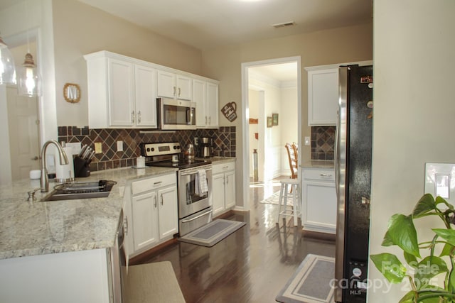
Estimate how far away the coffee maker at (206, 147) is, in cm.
496.5
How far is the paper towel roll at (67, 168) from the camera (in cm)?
267.0
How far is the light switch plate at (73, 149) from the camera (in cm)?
305.4
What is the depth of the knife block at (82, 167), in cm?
290.8
